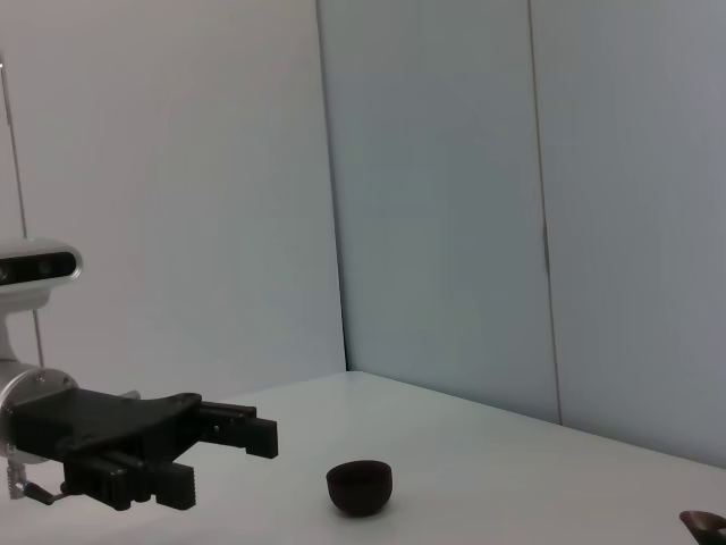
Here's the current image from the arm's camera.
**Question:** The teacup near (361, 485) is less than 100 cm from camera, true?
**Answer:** Yes

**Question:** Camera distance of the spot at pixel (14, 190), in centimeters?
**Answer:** Estimated at 76.6 cm.

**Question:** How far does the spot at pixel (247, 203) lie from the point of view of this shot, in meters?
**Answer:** Depth: 0.927 m.

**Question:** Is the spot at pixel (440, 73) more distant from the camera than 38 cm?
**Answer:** Yes

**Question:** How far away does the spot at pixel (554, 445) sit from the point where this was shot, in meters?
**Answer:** About 0.639 m.

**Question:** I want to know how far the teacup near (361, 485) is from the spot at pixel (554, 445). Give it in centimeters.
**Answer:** 21.7 cm or so.

